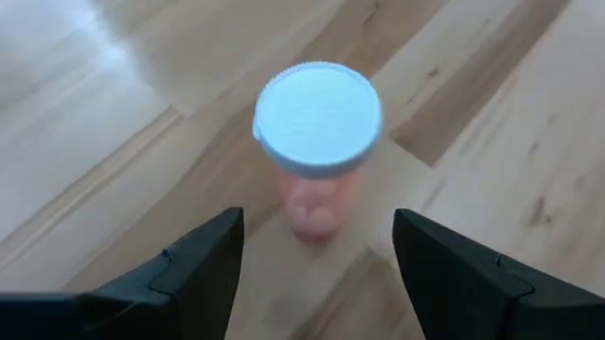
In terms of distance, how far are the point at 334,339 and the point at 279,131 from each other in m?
0.073

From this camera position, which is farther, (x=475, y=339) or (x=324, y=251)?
(x=324, y=251)

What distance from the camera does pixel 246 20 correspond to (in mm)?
173

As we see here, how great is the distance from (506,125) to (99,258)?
0.164 meters

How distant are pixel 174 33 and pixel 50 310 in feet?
0.534

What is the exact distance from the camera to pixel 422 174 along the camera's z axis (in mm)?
136

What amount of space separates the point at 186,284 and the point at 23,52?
0.568 ft

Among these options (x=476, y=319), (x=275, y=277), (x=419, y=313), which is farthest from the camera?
(x=275, y=277)

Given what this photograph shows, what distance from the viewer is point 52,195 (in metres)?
0.133

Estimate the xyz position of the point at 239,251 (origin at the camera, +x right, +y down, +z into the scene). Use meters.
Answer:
(-0.018, 0.022, 0.097)

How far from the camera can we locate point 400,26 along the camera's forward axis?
0.558ft

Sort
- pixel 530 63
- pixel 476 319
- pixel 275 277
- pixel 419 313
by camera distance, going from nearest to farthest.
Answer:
1. pixel 476 319
2. pixel 419 313
3. pixel 275 277
4. pixel 530 63

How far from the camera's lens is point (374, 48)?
0.538 feet

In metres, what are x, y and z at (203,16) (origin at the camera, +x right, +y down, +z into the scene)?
(-0.050, -0.077, 0.174)

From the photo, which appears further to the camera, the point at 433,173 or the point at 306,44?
the point at 306,44

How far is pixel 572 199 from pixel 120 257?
0.540 feet

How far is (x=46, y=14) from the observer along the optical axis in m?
0.176

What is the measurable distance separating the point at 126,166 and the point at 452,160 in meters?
0.128

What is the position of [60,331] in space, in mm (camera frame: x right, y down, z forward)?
(-24, 16, 34)

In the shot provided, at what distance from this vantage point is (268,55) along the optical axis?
163mm

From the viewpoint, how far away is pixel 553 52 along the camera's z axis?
16.2 centimetres

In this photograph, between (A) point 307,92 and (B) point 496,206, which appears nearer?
(A) point 307,92

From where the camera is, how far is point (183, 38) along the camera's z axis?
16.8cm
